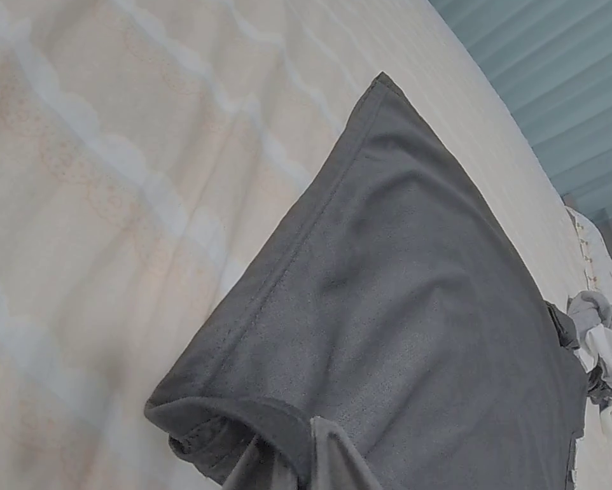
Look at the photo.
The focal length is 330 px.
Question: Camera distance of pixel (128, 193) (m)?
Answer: approximately 0.125 m

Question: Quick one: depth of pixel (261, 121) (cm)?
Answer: approximately 18.8 cm

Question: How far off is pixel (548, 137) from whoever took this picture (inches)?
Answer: approximately 54.9 in

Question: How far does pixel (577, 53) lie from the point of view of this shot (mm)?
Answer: approximately 1085 mm

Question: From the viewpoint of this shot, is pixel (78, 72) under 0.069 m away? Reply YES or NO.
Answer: NO

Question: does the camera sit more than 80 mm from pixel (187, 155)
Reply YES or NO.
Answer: YES

